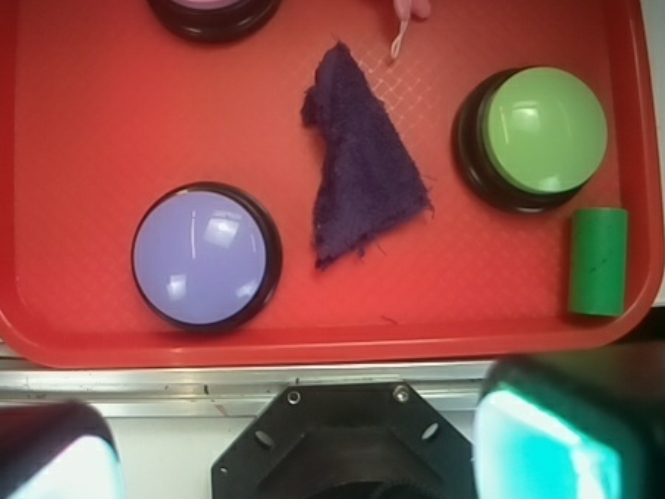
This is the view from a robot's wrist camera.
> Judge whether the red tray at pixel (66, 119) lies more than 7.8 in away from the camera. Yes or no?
yes
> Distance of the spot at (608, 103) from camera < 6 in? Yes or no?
no
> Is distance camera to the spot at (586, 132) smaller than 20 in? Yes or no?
yes
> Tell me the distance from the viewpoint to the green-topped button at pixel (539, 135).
roughly 10.7 in
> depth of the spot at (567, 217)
roughly 12.0 in
